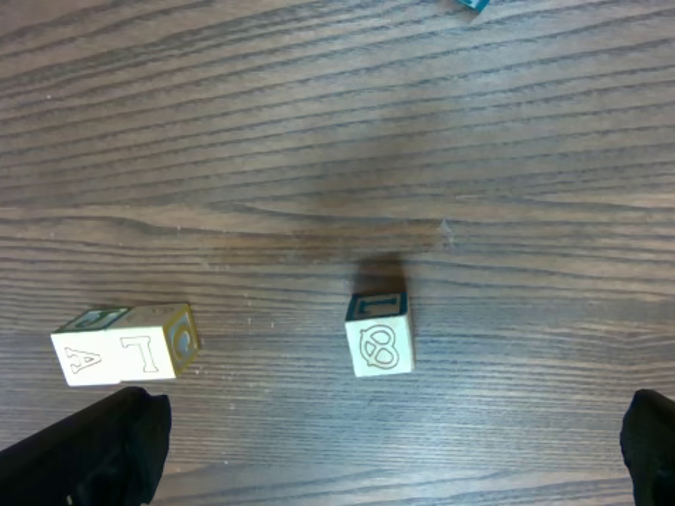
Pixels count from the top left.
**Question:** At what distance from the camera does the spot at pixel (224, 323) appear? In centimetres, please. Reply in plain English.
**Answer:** 25.7 centimetres, roughly.

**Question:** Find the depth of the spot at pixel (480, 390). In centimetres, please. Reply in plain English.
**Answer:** Roughly 24.5 centimetres from the viewpoint.

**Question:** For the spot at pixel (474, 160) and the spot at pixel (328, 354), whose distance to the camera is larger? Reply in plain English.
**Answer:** The more distant is the spot at pixel (328, 354).

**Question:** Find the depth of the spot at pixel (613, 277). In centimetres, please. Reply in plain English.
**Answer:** That's 21.5 centimetres.

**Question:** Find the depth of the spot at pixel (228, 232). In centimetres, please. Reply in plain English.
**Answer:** The spot at pixel (228, 232) sits about 24.0 centimetres away.

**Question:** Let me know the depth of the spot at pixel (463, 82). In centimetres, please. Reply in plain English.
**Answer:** The depth is 20.0 centimetres.

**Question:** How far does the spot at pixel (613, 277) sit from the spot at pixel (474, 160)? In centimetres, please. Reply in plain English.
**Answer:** About 9.2 centimetres.

